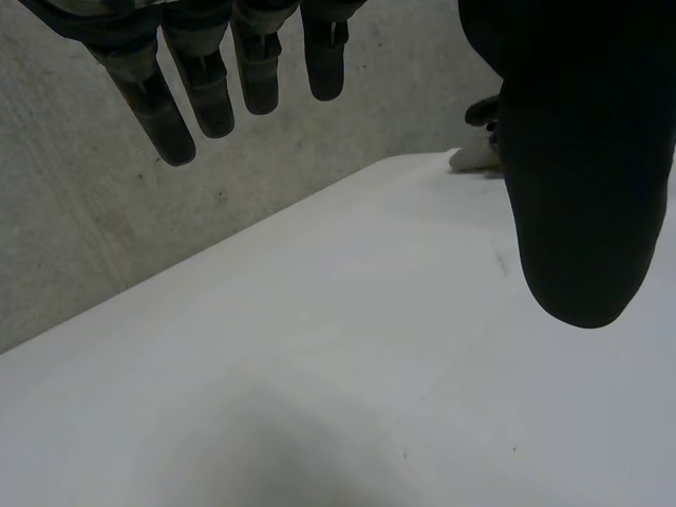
range to the concrete wall seen at (95, 243):
62.1 cm.
range to point (421, 429):
25.1 cm.
range to point (379, 458):
24.0 cm.
range to point (294, 264):
53.8 cm.
range to point (487, 76):
124.8 cm.
range to point (256, 235):
71.8 cm.
point (33, 454) depth estimate:
33.3 cm.
